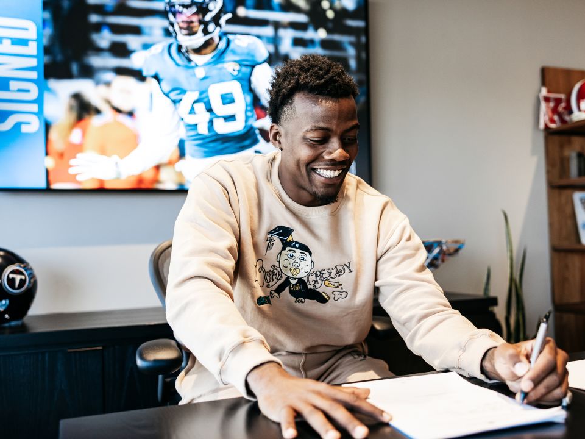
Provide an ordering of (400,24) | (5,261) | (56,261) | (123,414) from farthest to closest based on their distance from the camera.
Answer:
(400,24) → (56,261) → (5,261) → (123,414)

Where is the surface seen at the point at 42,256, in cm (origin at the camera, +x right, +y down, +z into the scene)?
(-108, 16, 245)

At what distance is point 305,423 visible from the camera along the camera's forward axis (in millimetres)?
821

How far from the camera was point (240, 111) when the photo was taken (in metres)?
2.66

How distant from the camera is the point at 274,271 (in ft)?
4.49

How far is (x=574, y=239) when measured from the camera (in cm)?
332

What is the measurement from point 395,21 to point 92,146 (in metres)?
1.72

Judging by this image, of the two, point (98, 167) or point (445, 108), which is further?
point (445, 108)

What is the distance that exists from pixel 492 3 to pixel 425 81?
68cm

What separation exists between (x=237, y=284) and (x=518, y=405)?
720 mm

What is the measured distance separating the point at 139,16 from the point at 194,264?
5.98 ft

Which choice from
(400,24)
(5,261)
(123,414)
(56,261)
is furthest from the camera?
(400,24)

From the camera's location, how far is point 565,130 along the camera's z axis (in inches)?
127

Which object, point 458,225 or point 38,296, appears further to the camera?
point 458,225

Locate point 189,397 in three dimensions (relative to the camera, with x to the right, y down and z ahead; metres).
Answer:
(-0.24, 0.41, 1.29)

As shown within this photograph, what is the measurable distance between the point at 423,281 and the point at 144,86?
174cm

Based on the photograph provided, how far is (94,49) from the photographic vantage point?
2485 millimetres

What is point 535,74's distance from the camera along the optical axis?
3.29 meters

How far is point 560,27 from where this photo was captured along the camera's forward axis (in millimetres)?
3365

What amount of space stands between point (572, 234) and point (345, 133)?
2.51 m

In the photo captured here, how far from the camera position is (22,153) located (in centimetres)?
240

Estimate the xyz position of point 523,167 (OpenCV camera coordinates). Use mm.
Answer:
(1368, -308, 3242)

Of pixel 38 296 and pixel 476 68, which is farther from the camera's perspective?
pixel 476 68
